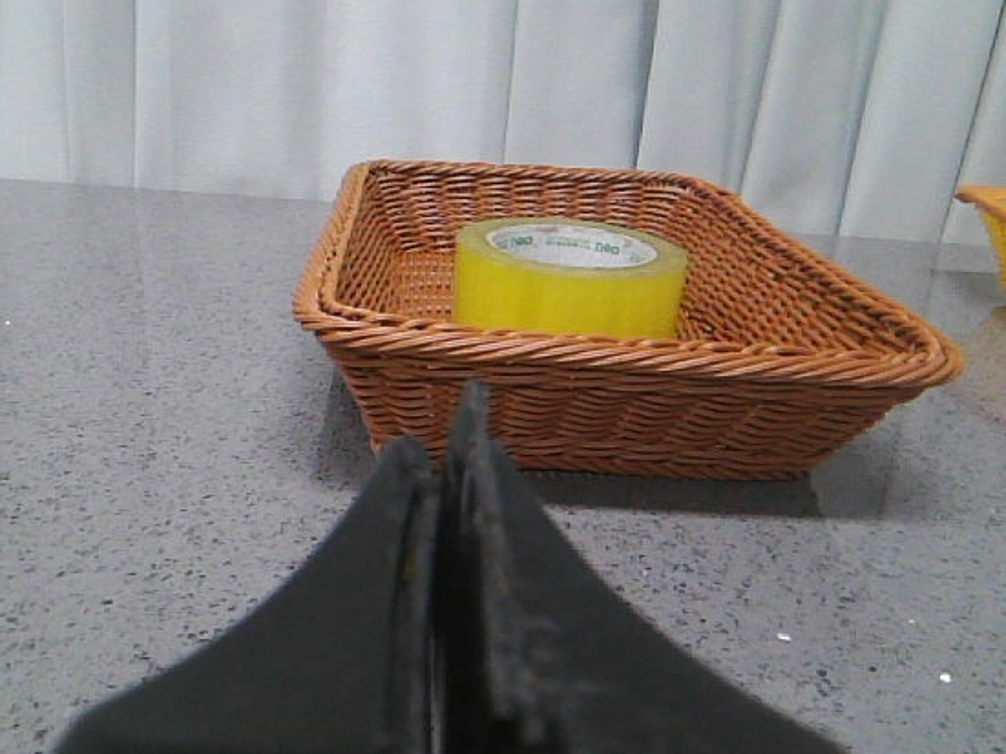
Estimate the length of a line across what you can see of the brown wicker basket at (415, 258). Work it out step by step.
Physical size ≈ 23.8 cm
Edges: (295, 301), (951, 342)
Apparent size = √((951 − 295)² + (342 − 301)²) = 657 px
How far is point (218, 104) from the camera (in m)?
0.757
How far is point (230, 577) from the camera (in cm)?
27.6
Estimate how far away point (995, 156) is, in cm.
78.8
